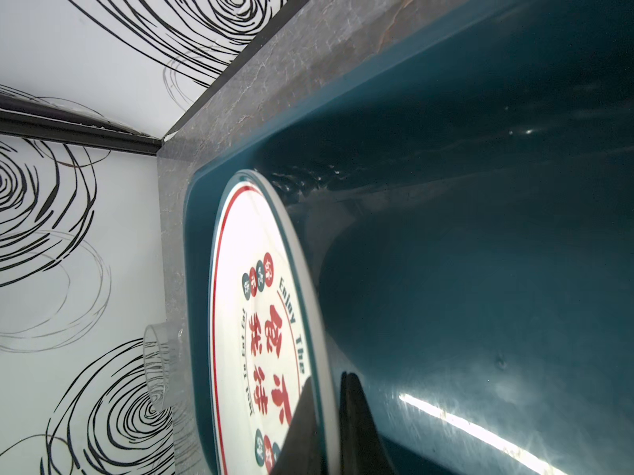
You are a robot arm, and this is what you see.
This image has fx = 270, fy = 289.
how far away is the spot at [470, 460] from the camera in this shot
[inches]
5.6 in
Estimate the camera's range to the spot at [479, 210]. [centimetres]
13.3 cm
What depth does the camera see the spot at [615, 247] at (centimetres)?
9.8 cm
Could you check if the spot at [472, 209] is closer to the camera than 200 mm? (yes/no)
yes
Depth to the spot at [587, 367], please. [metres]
0.106 m
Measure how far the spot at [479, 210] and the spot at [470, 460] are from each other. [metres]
0.128 m
